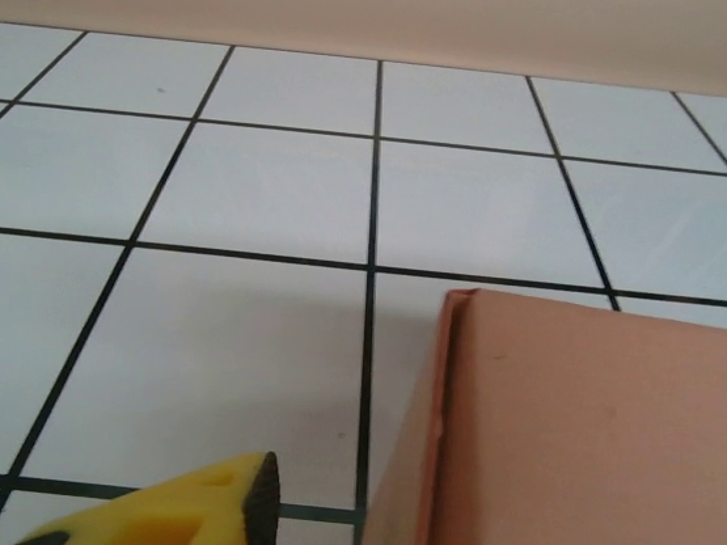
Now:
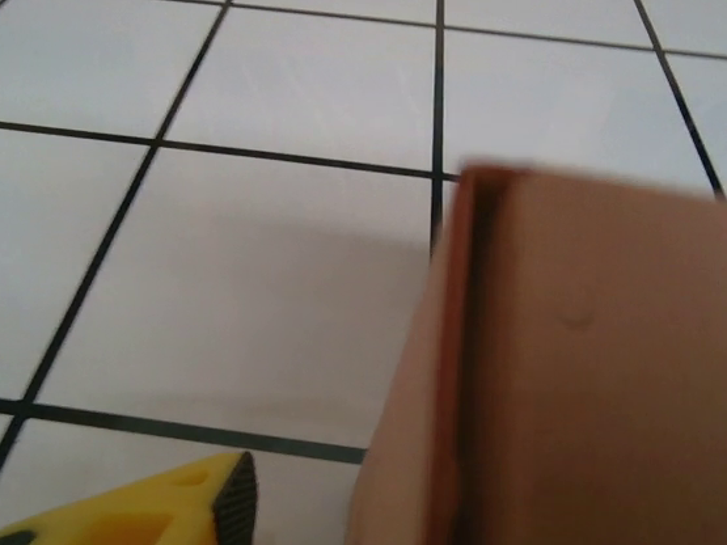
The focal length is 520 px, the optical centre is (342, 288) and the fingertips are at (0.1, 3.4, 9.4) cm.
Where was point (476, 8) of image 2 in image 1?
[409, 122]
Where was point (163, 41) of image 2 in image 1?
[138, 152]
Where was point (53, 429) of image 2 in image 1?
[36, 498]
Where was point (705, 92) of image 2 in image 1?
[594, 191]
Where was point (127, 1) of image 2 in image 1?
[107, 118]
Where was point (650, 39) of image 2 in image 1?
[551, 147]
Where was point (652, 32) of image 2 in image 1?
[553, 141]
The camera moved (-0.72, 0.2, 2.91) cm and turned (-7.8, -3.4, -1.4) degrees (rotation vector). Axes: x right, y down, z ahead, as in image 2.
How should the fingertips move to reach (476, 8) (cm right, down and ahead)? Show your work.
Match in image 1: (409, 122)
Lens distortion: small
Corrected for the turn = (409, 122) rotated by (7.8, 3.4, 1.4) degrees = (451, 40)
Disparity in y = 40 − 8 = 32 px
Pixels from centre = 40 − 288 = -248 px
Depth = (focal length × move down − pixels from centre × move ahead) / disparity = (520 × 0.2 − (-248) × 2.91) / 32 = (104 − (-721.68)) / 32 = 825.68 / 32 = 25.8 cm
Right of the camera = (x − centre x) × depth / focal length = (476 − 342) × 25.8 / 520 = 6.6 cm
Down from the camera = (y − centre y) × depth / focal length = (8 − 288) × 25.8 / 520 = -13.9 cm
From the fingertips = (right, down, depth) − fingertips = (6.6, -13.9, 25.8) − (0.1, 3.4, 9.4) = (6.5, -17.3, 16.4) cm
Is that point where the fingertips would close? no
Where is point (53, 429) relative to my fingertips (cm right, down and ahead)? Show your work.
Match in image 1: (36, 498)
Lens distortion: small
Corrected for the turn = (36, 498) rotated by (7.8, 3.4, 1.4) degrees = (84, 408)
Disparity in x = 84 − 53 = 31 px
Pixels from centre = 84 − 342 = -258 px
Depth = (focal length × move right − pixels from centre × move ahead) / disparity = (520 × (-0.72) − (-258) × 2.91) / 31 = (-374.4 − (-750.78)) / 31 = 376.38 / 31 = 12.1 cm
Right of the camera = (x − centre x) × depth / focal length = (53 − 342) × 12.1 / 520 = -6.7 cm
Down from the camera = (y − centre y) × depth / focal length = (429 − 288) × 12.1 / 520 = 3.3 cm
From the fingertips = (right, down, depth) − fingertips = (-6.7, 3.3, 12.1) − (0.1, 3.4, 9.4) = (-6.8, -0.1, 2.7) cm
Is that point where the fingertips would close? no
